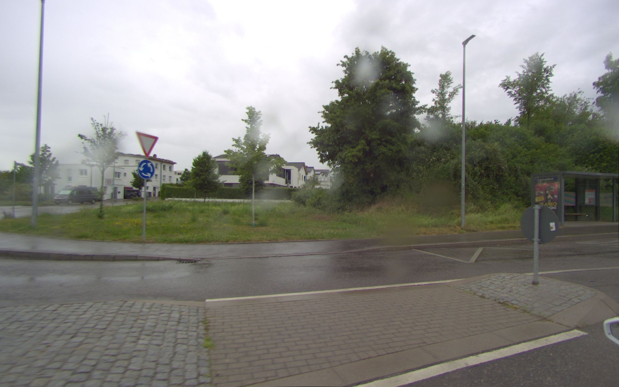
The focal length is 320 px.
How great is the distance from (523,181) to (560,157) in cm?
374

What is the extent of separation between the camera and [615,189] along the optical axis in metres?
19.2

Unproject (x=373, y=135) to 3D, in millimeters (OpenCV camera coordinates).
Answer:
(3564, -3341, 18429)

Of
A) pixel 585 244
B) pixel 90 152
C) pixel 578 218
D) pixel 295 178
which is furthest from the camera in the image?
pixel 295 178

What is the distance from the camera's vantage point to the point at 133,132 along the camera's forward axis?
9559 millimetres

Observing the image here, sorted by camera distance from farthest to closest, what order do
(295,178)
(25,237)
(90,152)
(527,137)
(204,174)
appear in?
(295,178) > (204,174) > (527,137) > (90,152) > (25,237)

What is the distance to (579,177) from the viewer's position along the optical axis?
696 inches

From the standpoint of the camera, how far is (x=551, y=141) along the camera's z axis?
2259 centimetres

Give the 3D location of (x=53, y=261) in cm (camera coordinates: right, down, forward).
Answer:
(-616, 151, 756)

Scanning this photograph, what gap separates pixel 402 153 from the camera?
842 inches

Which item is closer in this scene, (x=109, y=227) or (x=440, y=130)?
(x=109, y=227)

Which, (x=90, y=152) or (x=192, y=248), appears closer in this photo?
(x=192, y=248)

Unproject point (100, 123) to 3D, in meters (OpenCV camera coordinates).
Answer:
(-11.56, -3.82, 17.38)

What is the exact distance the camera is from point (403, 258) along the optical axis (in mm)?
8236

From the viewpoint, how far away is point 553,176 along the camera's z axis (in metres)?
15.4

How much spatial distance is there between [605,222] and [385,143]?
11528 mm

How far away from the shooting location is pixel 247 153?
14803mm

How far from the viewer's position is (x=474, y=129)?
71.4 feet

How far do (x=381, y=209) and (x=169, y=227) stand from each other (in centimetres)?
1102

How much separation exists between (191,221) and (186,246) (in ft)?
17.0

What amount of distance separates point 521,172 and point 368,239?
13.2 meters

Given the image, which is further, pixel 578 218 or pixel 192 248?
pixel 578 218

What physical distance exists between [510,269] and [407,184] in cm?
1327
